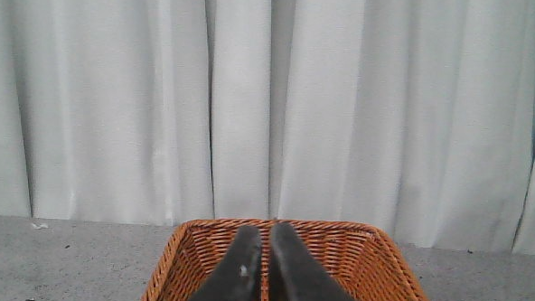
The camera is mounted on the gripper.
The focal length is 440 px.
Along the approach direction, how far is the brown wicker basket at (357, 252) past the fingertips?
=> approximately 34.7 cm
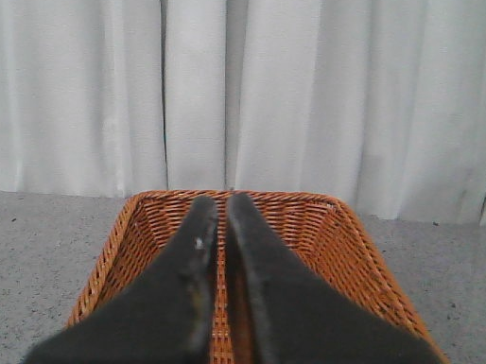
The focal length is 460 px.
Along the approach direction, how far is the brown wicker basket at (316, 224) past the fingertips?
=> approximately 34.8 cm
